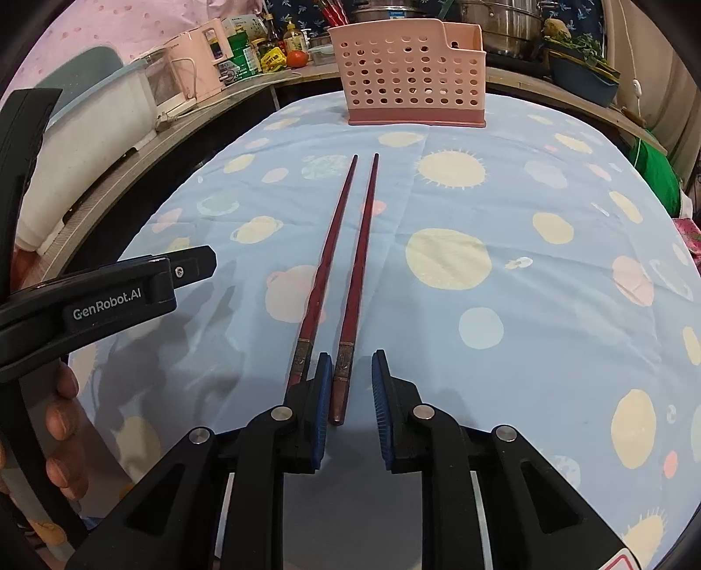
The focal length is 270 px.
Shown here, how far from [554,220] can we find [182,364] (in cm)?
28.4

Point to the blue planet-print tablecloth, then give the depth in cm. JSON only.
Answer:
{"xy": [547, 307], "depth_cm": 12.7}

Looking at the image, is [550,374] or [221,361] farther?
[221,361]

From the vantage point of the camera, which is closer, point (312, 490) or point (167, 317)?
point (312, 490)

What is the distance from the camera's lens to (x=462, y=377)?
117 millimetres

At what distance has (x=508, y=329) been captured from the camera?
0.411 ft

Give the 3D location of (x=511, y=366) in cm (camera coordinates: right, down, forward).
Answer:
(7.9, 3.5, 11.4)

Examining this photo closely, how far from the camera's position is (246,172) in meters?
0.281

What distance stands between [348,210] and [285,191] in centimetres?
7.5

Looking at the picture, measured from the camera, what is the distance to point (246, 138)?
374mm

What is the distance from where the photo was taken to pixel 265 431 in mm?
68

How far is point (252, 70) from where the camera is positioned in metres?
0.615

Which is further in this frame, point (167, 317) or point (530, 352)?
point (167, 317)

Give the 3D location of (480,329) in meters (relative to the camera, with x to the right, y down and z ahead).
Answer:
(0.066, 0.018, 0.129)

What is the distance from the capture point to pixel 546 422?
0.307 feet

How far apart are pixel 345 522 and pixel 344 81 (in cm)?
41.6

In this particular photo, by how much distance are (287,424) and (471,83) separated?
36.9 centimetres

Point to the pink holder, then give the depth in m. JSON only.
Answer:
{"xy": [407, 79], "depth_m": 0.245}

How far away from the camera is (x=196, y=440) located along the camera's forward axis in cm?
6.1
